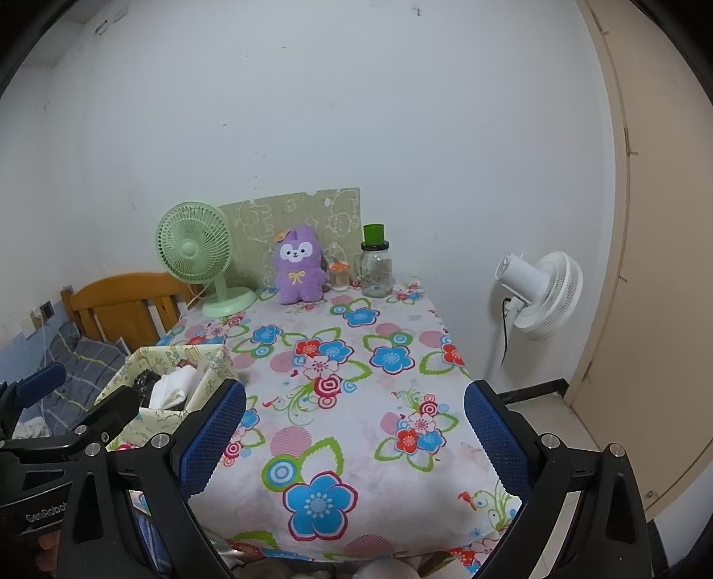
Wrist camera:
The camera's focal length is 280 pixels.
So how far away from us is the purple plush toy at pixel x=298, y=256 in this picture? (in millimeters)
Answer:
720 millimeters
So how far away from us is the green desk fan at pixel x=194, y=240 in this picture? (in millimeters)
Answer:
562 millimeters
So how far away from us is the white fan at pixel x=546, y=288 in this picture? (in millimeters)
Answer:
655 millimeters
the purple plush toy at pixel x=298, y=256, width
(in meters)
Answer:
0.128 meters
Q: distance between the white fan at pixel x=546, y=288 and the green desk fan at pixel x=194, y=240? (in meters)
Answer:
0.946 meters
